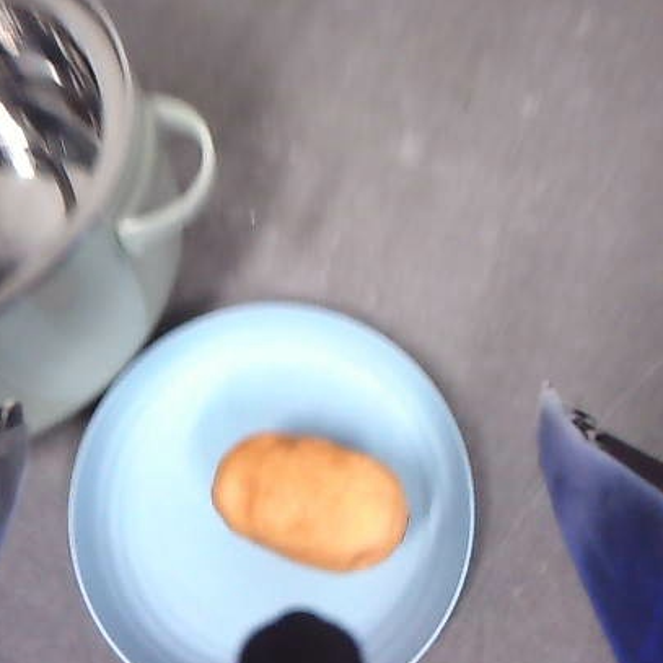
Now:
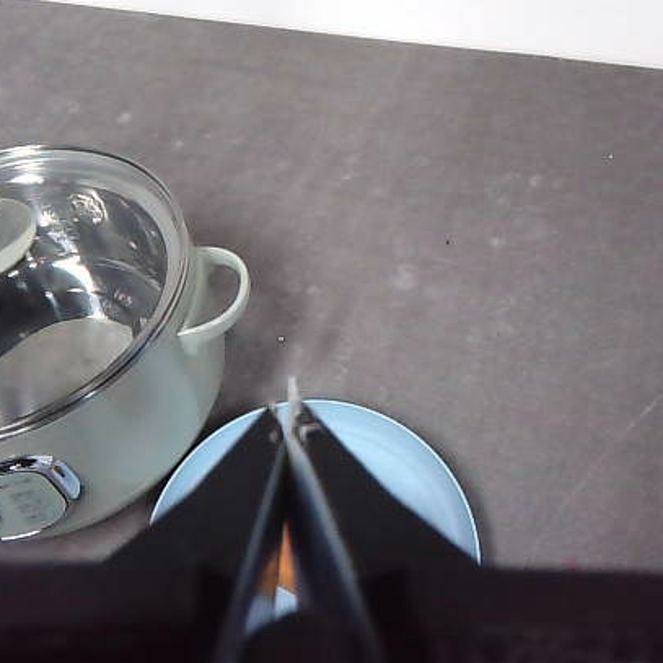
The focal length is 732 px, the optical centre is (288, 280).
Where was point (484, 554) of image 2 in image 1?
[475, 503]
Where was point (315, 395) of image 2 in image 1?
[289, 294]
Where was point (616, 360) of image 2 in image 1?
[656, 274]
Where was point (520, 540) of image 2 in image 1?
[519, 490]
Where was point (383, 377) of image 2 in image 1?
[374, 274]
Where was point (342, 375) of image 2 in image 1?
[325, 271]
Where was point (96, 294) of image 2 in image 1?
[17, 141]
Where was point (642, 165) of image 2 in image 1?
out of view
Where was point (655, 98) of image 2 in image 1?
out of view
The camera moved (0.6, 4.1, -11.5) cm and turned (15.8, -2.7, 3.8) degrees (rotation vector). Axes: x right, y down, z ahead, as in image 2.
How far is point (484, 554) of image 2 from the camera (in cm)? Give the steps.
Same point in image 1: (475, 503)
Lens distortion: small
With the camera's turn undone = (475, 503) rotated by (-15.8, 2.7, -3.8) degrees = (565, 739)
Shift in y = 739 - 554 = 185 px
Pixels from centre = 739 - 280 = 459 px
Depth = (focal length × move down - pixels from centre × move ahead) / shift = (732 × 4.1 - 459 × (-11.5)) / 185 = (3001.2 - (-5278.5)) / 185 = 8279.7 / 185 = 44.8 cm
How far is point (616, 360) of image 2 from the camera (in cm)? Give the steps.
Same point in image 1: (656, 274)
Lens distortion: small
With the camera's turn undone = (656, 274) rotated by (-15.8, 2.7, -3.8) degrees = (719, 455)
Shift in x = 719 - 616 = 103 px
Pixels from centre = 719 - 288 = 431 px
Depth = (focal length × move right - pixels from centre × move ahead) / shift = (732 × 0.6 - 431 × (-11.5)) / 103 = (439.2 - (-4956.5)) / 103 = 5395.7 / 103 = 52.4 cm
